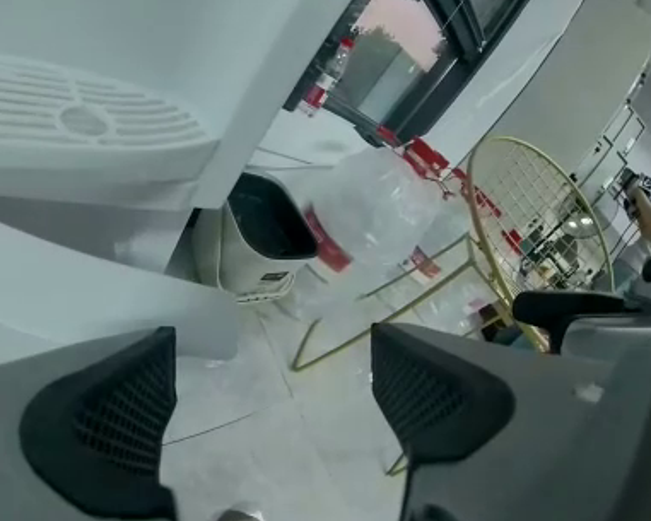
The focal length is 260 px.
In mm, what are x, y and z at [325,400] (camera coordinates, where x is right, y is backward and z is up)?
(9, -609, -336)

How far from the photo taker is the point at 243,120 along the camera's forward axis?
115 mm

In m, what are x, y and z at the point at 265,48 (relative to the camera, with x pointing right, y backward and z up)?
(-0.024, -0.093, 0.099)

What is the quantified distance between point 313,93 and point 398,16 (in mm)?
687

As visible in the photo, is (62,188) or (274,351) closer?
(62,188)

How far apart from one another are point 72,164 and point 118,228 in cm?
15.5

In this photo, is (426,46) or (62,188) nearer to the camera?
(62,188)

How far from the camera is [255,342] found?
0.579 metres

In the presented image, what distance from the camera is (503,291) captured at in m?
0.430

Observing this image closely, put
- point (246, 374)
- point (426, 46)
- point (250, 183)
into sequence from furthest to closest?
point (426, 46) → point (250, 183) → point (246, 374)

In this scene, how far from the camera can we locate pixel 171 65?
84 mm

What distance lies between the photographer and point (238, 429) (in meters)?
0.442

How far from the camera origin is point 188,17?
7.1cm

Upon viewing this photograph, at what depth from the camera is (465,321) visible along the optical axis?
1123mm

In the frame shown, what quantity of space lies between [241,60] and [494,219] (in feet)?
3.210

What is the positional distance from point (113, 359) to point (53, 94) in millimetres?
101

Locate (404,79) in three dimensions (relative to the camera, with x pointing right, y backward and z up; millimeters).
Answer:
(446, -1124, 897)

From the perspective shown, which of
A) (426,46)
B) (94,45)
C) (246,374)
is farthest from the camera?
(426,46)

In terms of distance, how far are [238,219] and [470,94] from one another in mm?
1371

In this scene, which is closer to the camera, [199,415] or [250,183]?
[199,415]

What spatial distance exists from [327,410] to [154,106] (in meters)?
0.666

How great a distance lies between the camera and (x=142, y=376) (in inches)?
2.61

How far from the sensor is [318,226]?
1.887 feet
